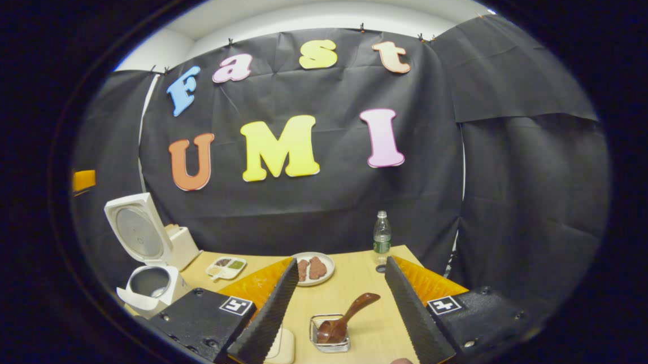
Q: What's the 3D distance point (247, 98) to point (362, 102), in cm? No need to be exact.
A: about 57 cm
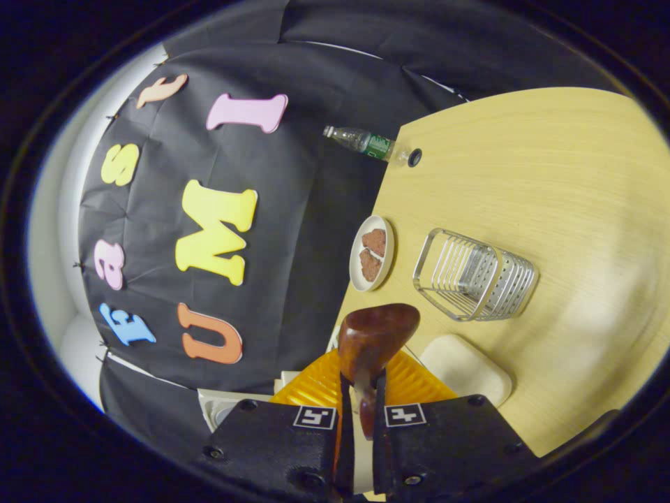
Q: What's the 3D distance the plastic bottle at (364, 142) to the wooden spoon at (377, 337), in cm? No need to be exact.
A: about 50 cm
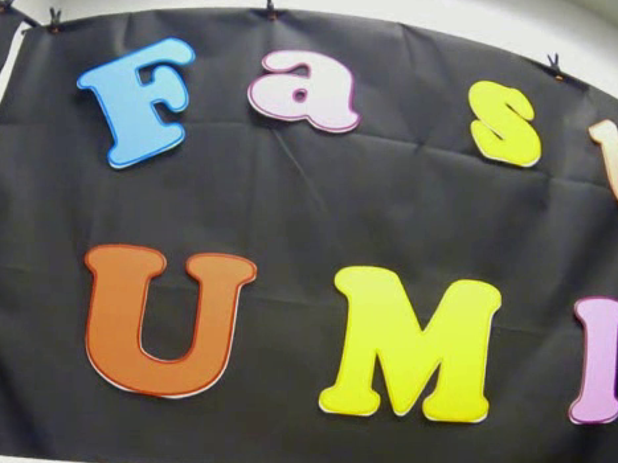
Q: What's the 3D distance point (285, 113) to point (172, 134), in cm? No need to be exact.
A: about 22 cm
